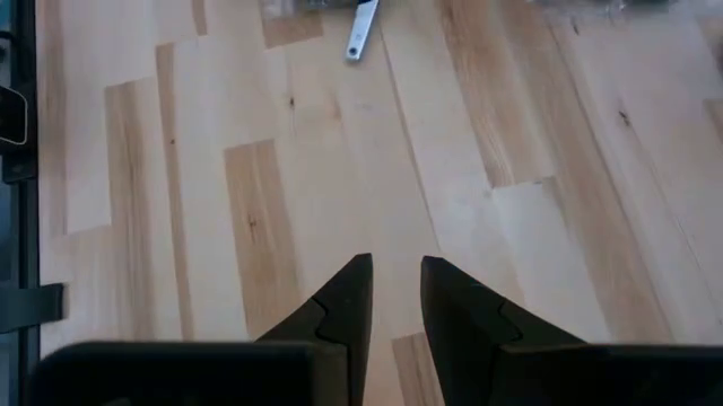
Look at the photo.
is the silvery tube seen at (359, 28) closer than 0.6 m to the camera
yes
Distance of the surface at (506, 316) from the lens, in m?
0.067 m from the camera.
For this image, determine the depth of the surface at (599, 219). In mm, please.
Estimated at 237 mm.
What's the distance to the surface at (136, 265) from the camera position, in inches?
I'd estimate 9.9 in.
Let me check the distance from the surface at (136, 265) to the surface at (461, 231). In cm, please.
Looks like 22.3 cm.
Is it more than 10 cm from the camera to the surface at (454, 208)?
yes
